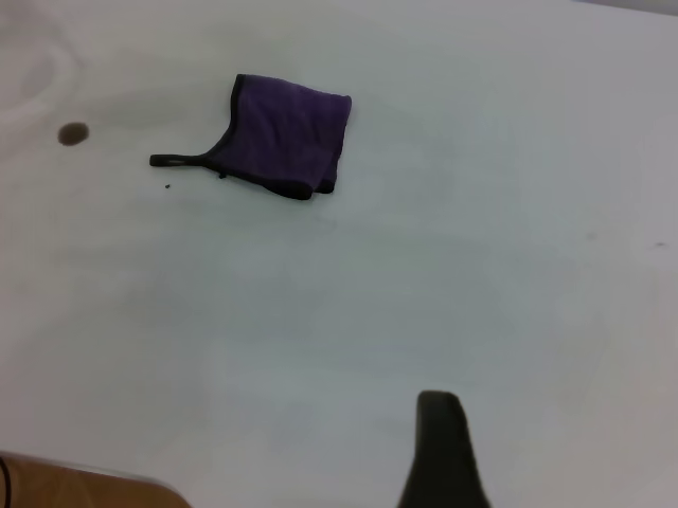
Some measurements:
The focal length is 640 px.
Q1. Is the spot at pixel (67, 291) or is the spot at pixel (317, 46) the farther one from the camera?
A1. the spot at pixel (317, 46)

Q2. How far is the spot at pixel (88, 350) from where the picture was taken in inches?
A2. 19.3 inches

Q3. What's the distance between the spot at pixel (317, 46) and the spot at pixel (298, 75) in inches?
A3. 1.8 inches

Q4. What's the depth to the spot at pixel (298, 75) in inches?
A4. 25.3 inches

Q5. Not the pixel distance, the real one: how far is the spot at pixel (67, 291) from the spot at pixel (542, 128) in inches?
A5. 17.7 inches

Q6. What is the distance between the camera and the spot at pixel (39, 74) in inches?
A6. 24.9 inches

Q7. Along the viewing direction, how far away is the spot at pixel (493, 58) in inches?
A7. 26.1 inches

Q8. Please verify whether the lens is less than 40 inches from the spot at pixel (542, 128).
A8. yep

